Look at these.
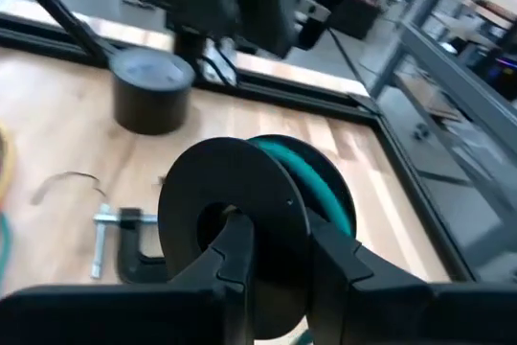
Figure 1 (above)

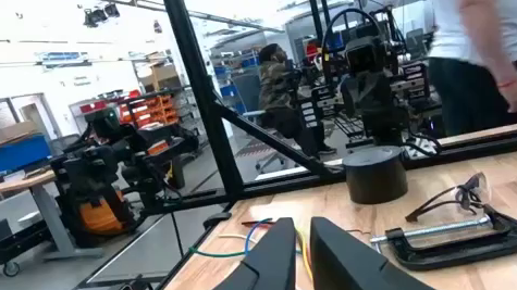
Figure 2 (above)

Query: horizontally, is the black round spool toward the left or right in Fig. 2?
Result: right
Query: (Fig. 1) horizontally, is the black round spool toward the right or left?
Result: left
